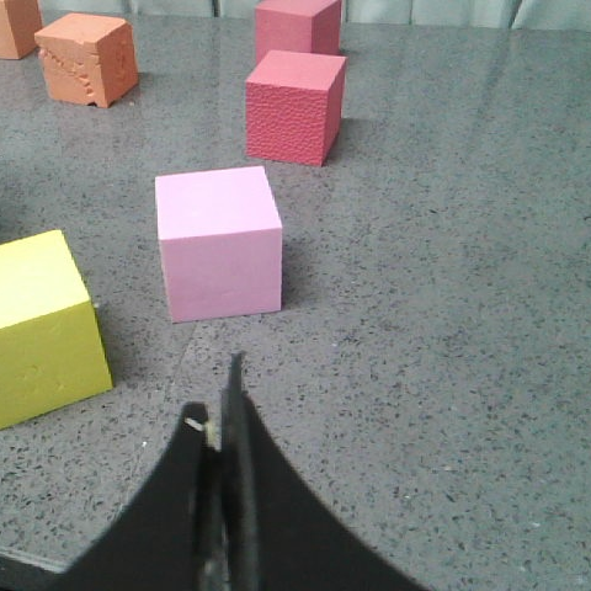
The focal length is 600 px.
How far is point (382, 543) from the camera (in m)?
0.241
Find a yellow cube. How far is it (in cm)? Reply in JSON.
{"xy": [24, 339], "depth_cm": 26.5}
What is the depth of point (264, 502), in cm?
7.8
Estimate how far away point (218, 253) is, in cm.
30.8
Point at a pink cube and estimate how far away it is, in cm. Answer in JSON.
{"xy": [218, 221], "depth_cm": 30.8}
